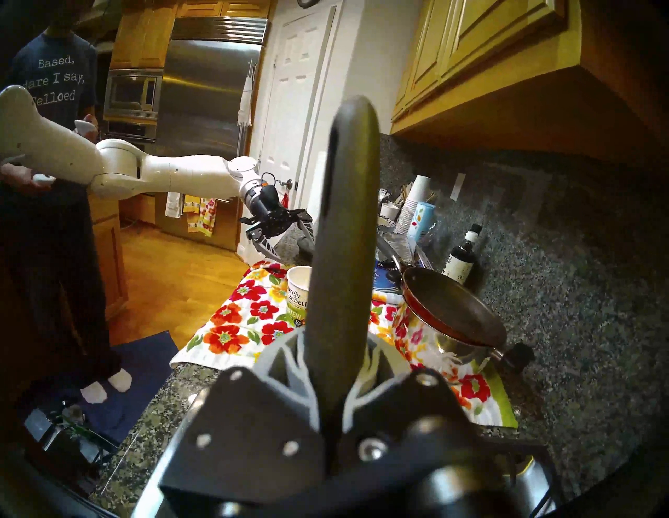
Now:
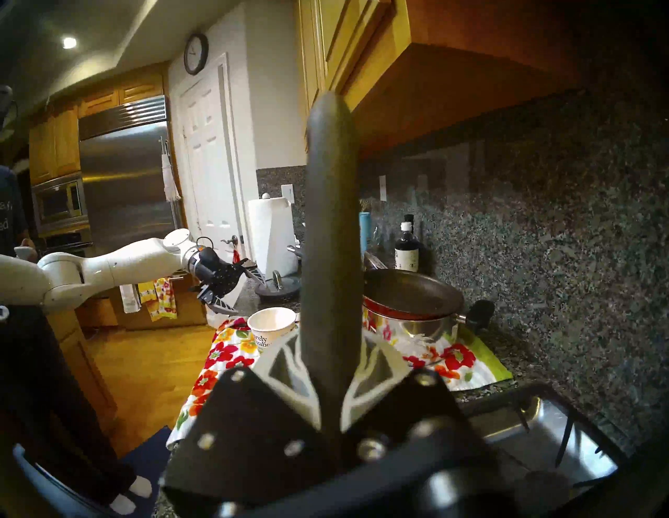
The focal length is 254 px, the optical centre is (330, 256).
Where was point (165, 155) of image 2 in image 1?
[250, 78]
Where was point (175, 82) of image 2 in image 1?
[282, 10]
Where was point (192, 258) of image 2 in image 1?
[252, 190]
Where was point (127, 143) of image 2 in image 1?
[216, 56]
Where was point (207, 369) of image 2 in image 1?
[232, 301]
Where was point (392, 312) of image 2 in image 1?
[432, 319]
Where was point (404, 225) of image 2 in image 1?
[469, 234]
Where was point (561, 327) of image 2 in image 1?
[581, 400]
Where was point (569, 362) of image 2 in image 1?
[571, 434]
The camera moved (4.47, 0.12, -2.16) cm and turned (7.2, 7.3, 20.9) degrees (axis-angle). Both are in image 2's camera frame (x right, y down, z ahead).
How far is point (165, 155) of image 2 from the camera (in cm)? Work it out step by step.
Match in image 1: (250, 78)
Lens distortion: too large to triangulate
Depth by eye ≈ 194.5 cm
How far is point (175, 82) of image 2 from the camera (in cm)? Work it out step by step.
Match in image 1: (282, 10)
Lens distortion: too large to triangulate
Depth by eye ≈ 178.5 cm
